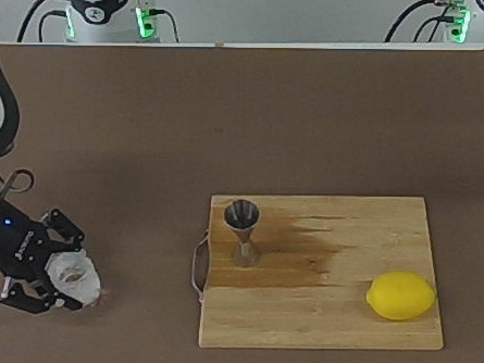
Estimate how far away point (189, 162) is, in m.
1.09
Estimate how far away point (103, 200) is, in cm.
104.4
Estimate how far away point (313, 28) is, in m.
2.05
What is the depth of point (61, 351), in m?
0.90
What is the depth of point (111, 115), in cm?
114.7
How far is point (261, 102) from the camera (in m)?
1.17
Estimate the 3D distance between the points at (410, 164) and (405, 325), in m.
0.29
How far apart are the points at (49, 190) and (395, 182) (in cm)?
55.0
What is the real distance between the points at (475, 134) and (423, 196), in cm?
17.1
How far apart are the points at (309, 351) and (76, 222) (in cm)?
40.7
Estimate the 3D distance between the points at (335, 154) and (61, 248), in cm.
45.7
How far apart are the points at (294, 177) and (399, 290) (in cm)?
28.3
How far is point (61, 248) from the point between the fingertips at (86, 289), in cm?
7.3
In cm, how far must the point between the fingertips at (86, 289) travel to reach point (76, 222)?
14.4
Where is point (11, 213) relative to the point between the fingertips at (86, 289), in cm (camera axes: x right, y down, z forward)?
-6.2, -11.0, -9.7
